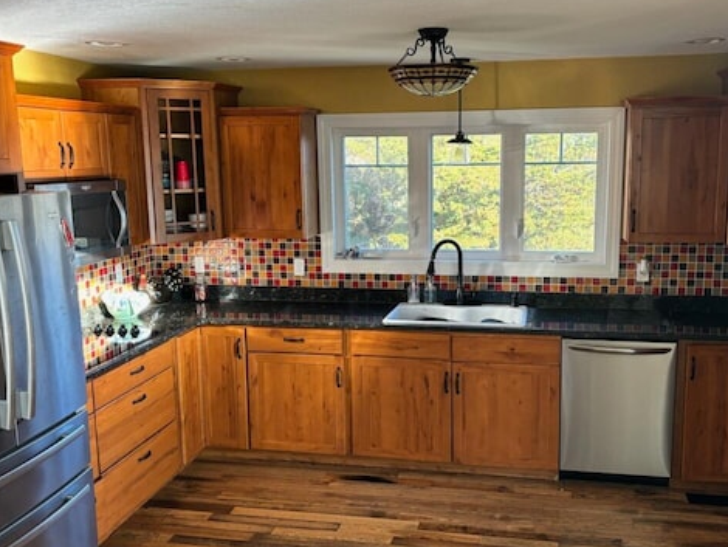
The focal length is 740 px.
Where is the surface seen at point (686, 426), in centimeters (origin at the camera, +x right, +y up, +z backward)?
(166, -79, -372)

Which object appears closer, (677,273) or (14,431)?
(14,431)

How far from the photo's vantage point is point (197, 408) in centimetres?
427

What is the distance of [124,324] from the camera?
4044 millimetres

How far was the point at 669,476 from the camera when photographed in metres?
3.79

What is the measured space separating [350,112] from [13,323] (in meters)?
2.53

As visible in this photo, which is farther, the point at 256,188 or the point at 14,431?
the point at 256,188

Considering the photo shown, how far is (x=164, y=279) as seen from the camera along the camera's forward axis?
483 centimetres

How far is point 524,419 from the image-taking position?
3.93m

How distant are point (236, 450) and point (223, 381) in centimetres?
42

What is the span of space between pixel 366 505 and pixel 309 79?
2485 mm

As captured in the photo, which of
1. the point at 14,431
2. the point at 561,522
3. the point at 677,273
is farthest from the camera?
the point at 677,273

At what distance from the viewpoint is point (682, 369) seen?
368 centimetres

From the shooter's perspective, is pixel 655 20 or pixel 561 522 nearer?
pixel 655 20

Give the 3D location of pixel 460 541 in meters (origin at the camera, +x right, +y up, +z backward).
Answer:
(0.45, -1.24, -3.41)

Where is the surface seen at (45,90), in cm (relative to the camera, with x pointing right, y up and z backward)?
(-161, 92, -386)

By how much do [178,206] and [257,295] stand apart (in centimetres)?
78

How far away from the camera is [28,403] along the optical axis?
8.36 ft

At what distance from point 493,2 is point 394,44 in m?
0.99

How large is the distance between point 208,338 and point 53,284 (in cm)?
166

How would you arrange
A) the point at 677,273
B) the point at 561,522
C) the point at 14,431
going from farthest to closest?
the point at 677,273 → the point at 561,522 → the point at 14,431

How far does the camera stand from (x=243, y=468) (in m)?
4.31

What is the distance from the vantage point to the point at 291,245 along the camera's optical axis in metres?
4.71
